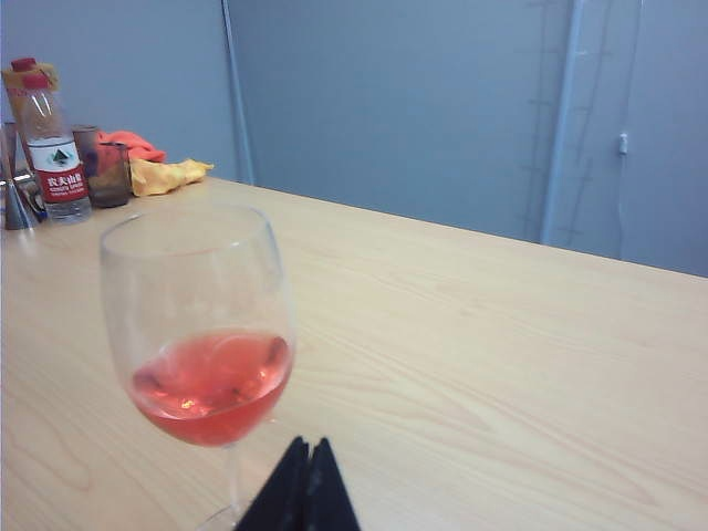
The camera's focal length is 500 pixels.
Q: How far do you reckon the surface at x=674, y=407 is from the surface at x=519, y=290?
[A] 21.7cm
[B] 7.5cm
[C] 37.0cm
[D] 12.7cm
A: [A]
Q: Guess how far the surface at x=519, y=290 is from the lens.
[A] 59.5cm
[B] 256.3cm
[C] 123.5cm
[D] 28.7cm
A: [A]
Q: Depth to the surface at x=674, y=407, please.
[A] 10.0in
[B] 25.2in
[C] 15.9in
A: [C]
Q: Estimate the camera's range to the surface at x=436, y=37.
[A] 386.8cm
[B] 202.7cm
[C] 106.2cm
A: [B]
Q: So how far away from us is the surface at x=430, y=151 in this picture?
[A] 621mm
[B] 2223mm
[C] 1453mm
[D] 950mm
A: [B]
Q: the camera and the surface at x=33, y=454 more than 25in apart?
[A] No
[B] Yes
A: [A]
